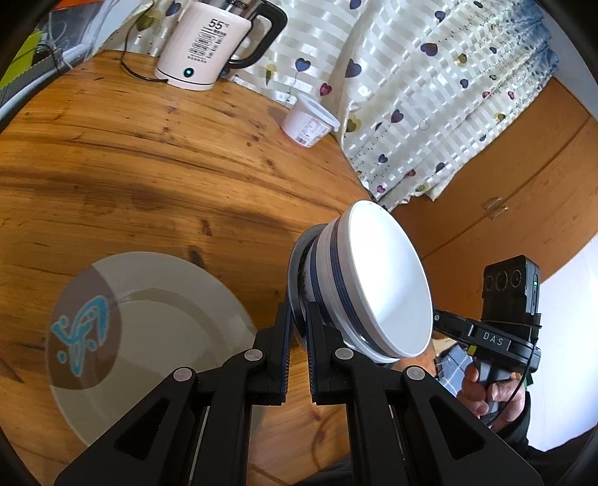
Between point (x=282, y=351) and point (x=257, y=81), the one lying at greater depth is point (x=257, y=81).
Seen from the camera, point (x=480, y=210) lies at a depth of seventy-nine centimetres.
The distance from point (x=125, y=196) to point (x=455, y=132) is one hundred thirteen centimetres.
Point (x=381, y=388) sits six centimetres from the camera.
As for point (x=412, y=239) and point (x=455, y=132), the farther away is point (x=412, y=239).
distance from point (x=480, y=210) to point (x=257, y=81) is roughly one hundred three centimetres
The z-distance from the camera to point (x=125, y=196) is seventeen centimetres.
